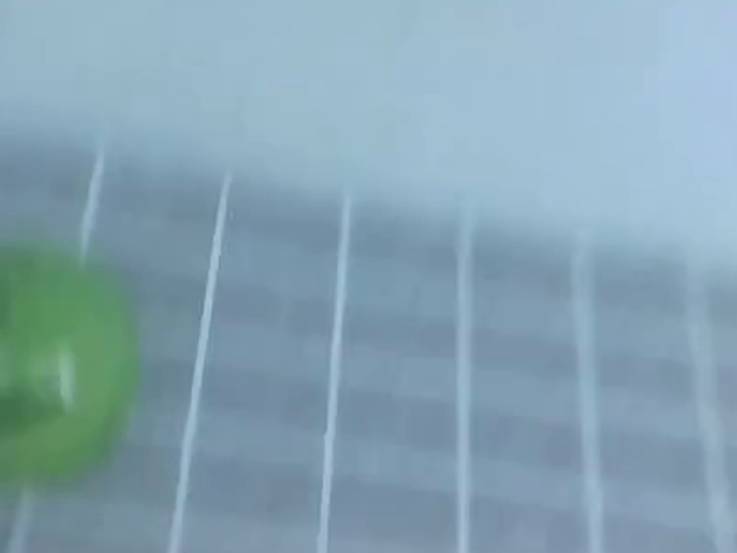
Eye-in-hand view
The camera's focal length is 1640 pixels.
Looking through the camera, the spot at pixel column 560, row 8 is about 23 inches away.
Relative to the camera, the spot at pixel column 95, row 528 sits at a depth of 21 inches.
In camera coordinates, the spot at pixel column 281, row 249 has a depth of 25 inches.
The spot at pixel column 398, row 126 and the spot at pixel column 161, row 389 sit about 6 inches from each other.
